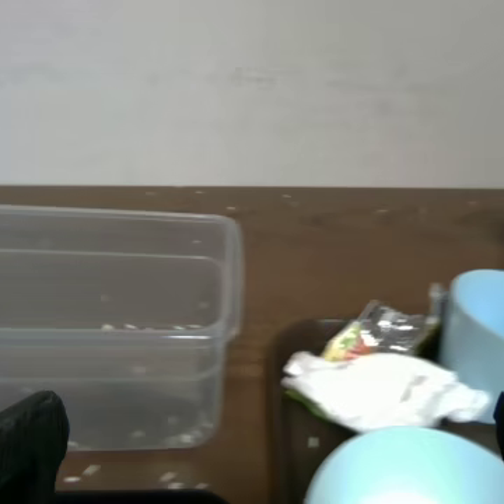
Q1. If the end effector travels 8 cm straight along where it's pointed, does it stop short of the small light-blue cup near <480, 352>? Reply YES or NO.
A1. YES

Q2. is the small light-blue cup near <480, 352> on the gripper's right side
Reply YES or NO.
A2. YES

